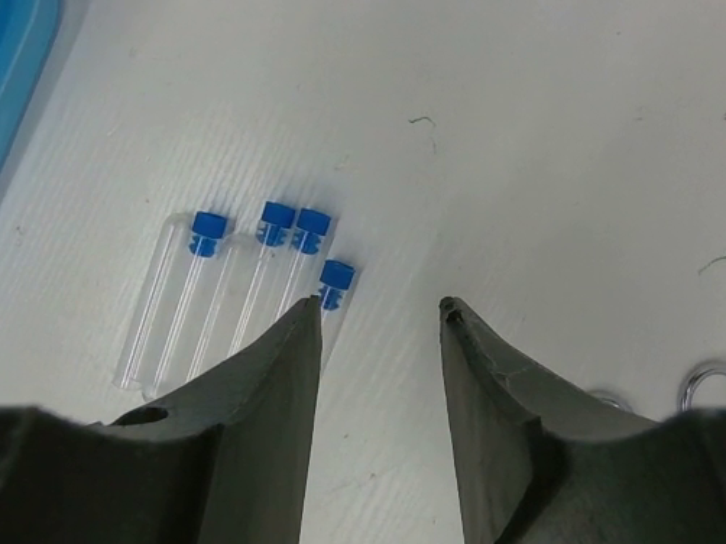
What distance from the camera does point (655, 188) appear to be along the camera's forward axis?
0.741ft

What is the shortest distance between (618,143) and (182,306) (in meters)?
0.194

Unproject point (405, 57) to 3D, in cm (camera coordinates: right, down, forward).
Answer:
(1.8, -8.8, 22.7)

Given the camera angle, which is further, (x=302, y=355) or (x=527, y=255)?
(x=527, y=255)

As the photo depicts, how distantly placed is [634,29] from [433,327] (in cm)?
14.8

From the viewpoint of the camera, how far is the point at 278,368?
0.097m

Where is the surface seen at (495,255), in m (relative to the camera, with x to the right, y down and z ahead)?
(0.055, -0.007, 0.233)

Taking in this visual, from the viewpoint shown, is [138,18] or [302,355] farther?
[138,18]

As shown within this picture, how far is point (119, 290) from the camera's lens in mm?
245

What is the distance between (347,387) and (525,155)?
12.2 centimetres

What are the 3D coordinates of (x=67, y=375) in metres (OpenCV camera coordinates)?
(-0.128, 0.045, 0.251)

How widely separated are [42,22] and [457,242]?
190 mm

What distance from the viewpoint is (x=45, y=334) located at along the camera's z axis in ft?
0.819

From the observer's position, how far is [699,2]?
0.712ft

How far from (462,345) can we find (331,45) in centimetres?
16.4

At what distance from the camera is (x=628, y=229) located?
0.749 feet

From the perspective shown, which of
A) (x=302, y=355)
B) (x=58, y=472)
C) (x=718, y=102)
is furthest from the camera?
(x=718, y=102)

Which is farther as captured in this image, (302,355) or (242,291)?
(242,291)

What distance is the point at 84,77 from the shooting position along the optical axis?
237 millimetres

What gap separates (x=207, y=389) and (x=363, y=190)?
0.515 feet

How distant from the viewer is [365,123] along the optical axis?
0.759 feet

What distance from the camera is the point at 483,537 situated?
0.088 meters

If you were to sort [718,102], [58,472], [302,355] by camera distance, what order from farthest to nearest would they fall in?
[718,102] > [302,355] > [58,472]
